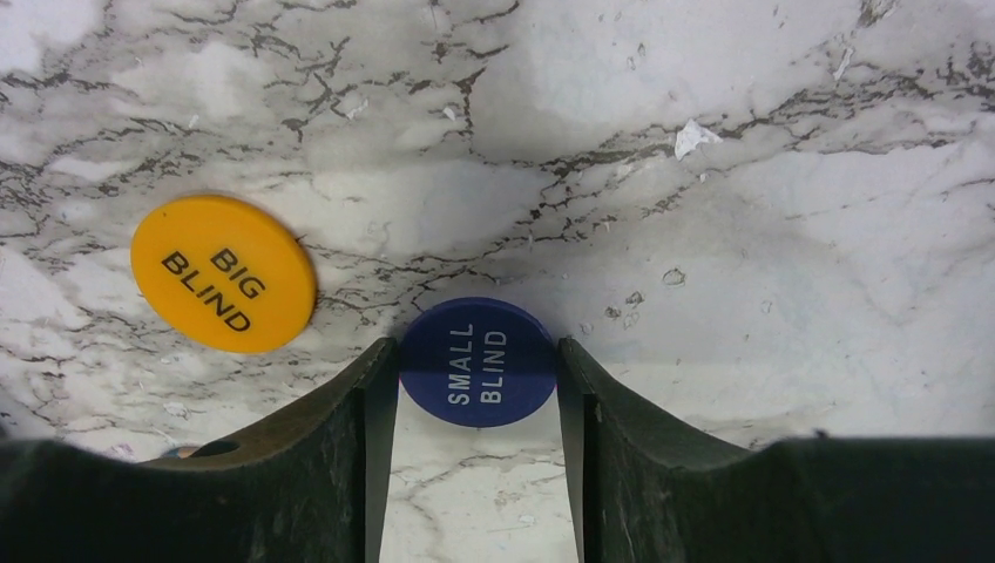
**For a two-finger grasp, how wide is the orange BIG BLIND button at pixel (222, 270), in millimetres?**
I'd say 49 mm.

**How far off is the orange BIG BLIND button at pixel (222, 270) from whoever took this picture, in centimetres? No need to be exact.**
Approximately 14 cm.

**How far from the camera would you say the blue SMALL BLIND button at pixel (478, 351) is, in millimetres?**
That's 145 mm.

